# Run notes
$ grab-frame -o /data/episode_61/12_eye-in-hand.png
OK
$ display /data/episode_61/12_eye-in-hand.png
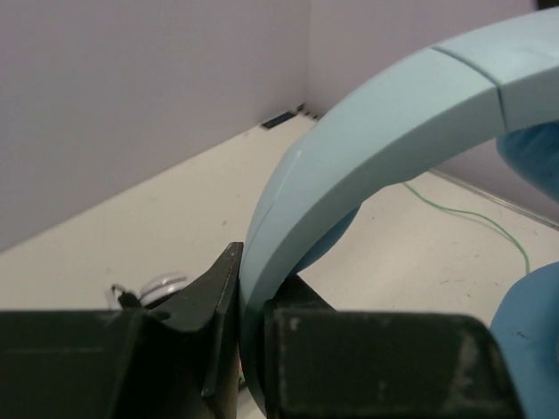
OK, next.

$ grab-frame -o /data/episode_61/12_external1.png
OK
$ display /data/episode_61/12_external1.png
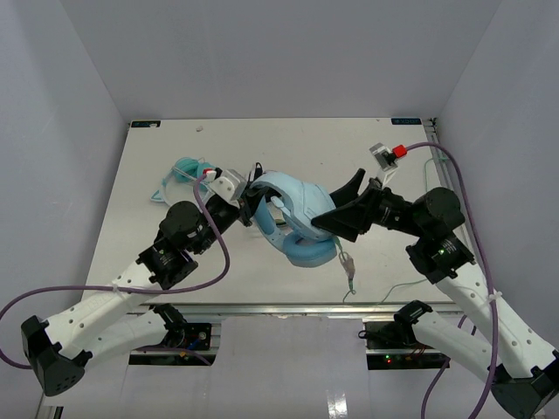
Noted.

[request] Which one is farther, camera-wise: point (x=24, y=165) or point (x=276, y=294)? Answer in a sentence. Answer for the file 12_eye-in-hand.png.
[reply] Point (x=24, y=165) is further away.
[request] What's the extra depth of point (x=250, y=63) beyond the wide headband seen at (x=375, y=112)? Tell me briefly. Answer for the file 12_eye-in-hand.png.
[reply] 70.2 cm more distance.
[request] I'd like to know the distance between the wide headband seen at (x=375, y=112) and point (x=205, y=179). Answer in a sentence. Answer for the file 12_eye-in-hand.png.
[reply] I'd say 67.5 cm.
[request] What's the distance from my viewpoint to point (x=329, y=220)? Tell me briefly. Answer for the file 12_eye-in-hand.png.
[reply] 7.5 cm from the camera.
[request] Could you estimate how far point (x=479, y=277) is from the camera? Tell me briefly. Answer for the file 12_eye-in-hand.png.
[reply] Maybe 53.7 cm.
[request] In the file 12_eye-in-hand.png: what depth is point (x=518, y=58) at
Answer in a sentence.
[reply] The depth is 6.4 cm.
